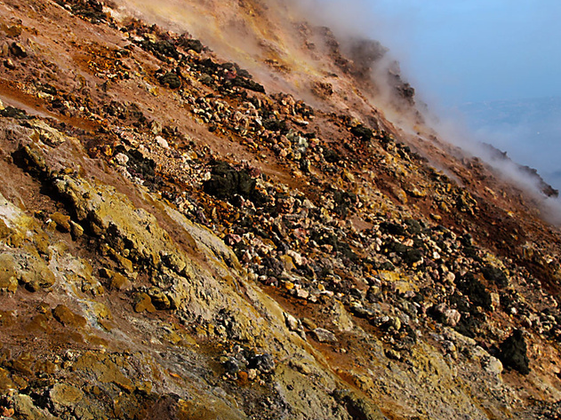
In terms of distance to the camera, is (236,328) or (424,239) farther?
(424,239)

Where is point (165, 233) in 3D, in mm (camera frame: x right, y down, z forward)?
(-2415, 481, 10086)

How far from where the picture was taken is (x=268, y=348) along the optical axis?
9.30m

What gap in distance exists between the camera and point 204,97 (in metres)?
19.8

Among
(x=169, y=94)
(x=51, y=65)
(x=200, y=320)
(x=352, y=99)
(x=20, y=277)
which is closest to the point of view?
(x=20, y=277)

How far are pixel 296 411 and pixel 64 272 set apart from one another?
14.8ft

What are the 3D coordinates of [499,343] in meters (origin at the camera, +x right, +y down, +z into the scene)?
(7.71, 4.70, 15.77)

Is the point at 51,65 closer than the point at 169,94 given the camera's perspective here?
Yes

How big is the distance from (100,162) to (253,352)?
5795 millimetres

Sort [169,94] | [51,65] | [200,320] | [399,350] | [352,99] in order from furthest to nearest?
1. [352,99]
2. [169,94]
3. [51,65]
4. [399,350]
5. [200,320]

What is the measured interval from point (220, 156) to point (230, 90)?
5894 mm

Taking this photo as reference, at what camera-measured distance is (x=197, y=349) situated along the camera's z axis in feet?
27.6

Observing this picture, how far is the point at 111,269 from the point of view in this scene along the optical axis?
8730mm

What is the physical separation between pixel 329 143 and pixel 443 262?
7972mm

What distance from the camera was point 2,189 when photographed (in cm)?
846

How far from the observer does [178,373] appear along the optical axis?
7.50 meters

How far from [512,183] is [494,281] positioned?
725 inches

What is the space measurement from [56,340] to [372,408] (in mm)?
5651

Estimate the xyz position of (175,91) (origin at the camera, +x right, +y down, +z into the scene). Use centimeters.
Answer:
(-427, -487, 1920)

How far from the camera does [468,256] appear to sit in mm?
19540

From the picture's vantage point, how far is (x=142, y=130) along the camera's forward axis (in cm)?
1564

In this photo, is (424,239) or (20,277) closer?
(20,277)

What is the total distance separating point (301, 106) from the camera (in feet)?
78.1
